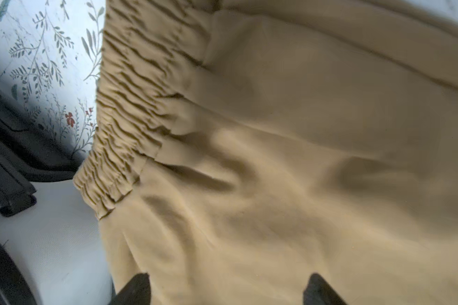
### The tan garment at (320, 133) — how much sideways and how much up or down to line up (meters)? No need to be exact.
0.04 meters right, 0.05 meters up

### Distance from the jaw tips to the tan garment at (320, 133) along the approach axis (meters)? No need to be exact.
0.03 meters

